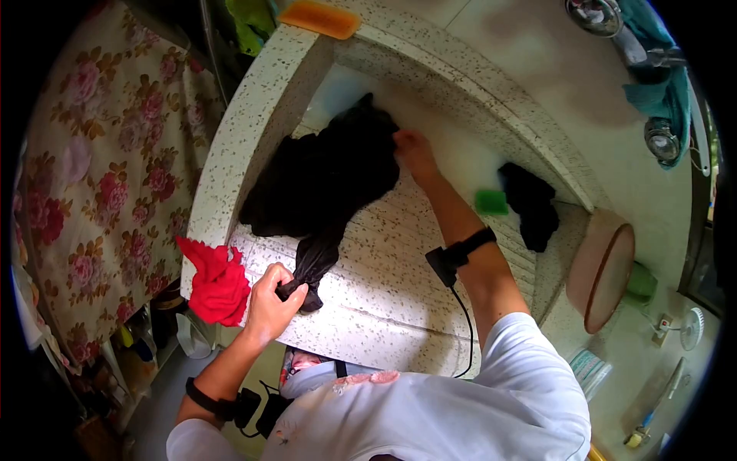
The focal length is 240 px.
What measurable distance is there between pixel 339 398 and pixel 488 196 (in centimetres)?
55.6

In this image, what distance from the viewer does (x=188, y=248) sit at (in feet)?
1.012

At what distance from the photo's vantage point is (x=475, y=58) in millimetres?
258

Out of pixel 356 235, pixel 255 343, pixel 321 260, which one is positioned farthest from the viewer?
pixel 356 235

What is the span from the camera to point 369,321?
39.8cm

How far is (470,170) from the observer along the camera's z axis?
557 millimetres

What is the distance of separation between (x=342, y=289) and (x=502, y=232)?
488 millimetres

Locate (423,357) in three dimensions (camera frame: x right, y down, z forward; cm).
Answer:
(10.9, 25.3, 43.5)

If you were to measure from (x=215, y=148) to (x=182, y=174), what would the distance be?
0.607 ft

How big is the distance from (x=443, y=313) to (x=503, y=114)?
0.416 m

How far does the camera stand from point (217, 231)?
318mm

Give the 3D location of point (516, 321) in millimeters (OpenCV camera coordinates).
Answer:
(171, 101, 225)

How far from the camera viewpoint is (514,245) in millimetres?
606

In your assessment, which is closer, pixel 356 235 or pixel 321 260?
pixel 321 260

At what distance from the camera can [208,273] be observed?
31.2cm

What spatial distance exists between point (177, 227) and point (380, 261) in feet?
1.591

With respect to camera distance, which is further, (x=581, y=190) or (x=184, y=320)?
(x=184, y=320)

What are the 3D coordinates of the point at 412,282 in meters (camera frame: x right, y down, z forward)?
(0.083, 0.093, 0.457)

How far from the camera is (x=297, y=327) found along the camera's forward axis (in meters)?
0.377

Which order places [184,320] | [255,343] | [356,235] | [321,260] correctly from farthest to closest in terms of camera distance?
[184,320] → [356,235] → [321,260] → [255,343]

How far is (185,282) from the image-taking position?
0.321m

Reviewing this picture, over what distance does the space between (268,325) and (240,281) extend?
10.0 cm
